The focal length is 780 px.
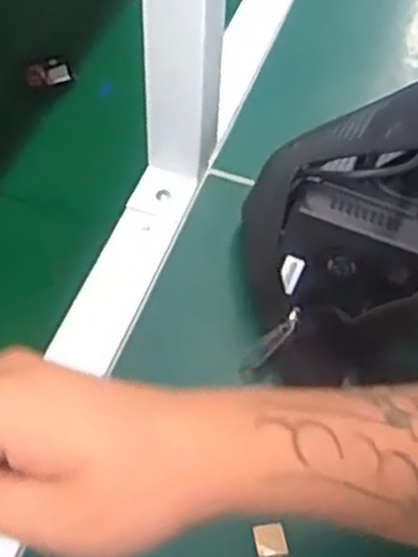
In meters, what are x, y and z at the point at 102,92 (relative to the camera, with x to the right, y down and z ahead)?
(-0.084, -0.148, 0.602)

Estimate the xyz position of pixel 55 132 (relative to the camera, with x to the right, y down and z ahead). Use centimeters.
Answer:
(-11.3, -10.8, 56.0)

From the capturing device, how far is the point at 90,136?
567mm

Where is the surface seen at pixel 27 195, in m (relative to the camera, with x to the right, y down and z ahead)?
(-0.123, -0.057, 0.518)

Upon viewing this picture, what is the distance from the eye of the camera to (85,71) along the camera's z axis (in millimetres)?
620

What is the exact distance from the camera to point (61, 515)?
27.1cm

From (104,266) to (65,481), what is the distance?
0.815 ft

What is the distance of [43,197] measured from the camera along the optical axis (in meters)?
0.522

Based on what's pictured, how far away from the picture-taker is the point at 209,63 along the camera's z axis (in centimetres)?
47.4

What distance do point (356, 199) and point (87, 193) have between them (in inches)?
7.44

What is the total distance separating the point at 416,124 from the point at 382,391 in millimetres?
237

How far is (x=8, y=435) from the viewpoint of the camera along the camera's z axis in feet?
0.913

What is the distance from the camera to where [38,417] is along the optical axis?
0.279m

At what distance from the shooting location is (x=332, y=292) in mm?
456

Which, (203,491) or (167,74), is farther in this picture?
(167,74)

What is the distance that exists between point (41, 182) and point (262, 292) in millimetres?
174

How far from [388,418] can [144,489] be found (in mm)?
104

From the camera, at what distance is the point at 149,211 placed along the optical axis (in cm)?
53.4

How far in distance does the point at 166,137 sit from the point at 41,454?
0.299 metres

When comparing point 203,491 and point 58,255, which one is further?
point 58,255
